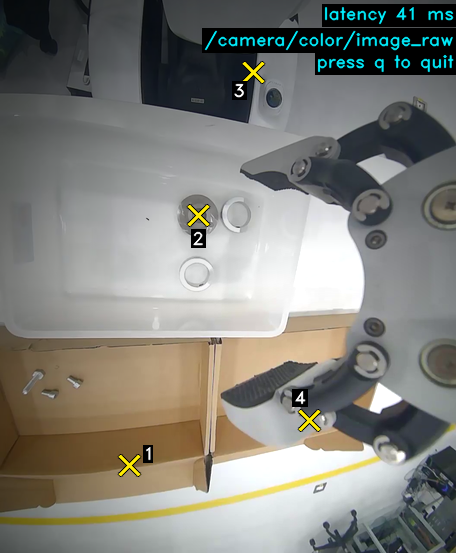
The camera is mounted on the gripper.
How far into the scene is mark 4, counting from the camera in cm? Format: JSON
{"answer_cm": 7.9}
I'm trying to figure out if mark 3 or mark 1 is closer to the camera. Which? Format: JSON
{"answer": "mark 1"}
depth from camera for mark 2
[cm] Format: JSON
{"answer_cm": 27.2}
